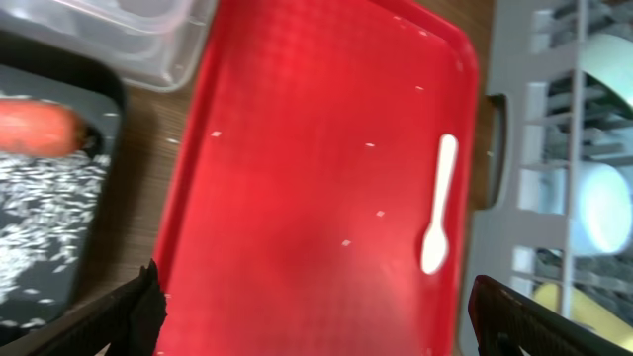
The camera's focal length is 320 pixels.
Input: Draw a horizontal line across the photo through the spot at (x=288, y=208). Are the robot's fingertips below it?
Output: Yes.
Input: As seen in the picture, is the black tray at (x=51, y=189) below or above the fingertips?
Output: Above.
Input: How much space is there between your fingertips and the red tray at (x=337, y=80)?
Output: About 10.3 inches.
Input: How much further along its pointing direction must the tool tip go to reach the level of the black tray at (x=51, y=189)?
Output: About 4.8 inches.
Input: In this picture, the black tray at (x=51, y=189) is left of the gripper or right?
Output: Left.
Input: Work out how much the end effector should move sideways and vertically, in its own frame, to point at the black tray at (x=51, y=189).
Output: Left 7.1 inches / down 1.2 inches.
